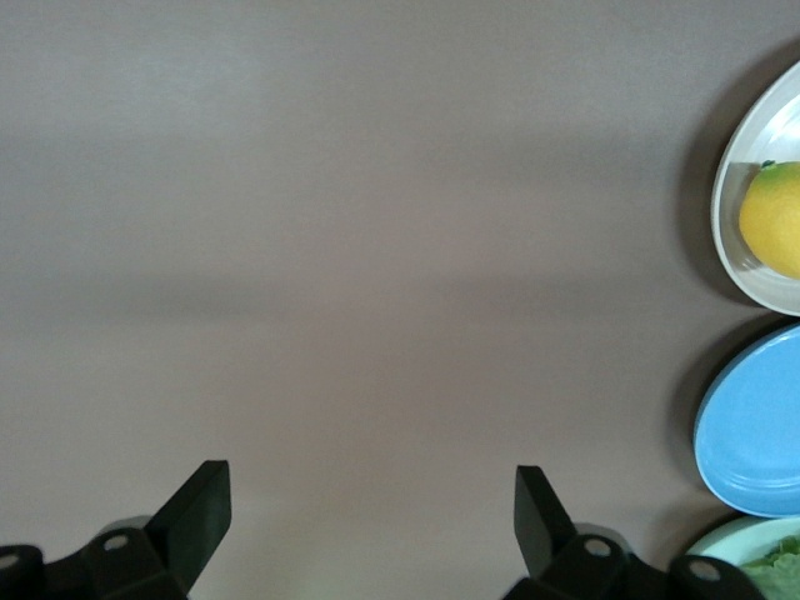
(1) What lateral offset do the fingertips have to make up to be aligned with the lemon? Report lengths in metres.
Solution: 0.25 to the right
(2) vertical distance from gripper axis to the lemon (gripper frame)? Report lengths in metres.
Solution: 0.10 up
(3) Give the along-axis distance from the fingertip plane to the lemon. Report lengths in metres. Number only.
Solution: 0.15
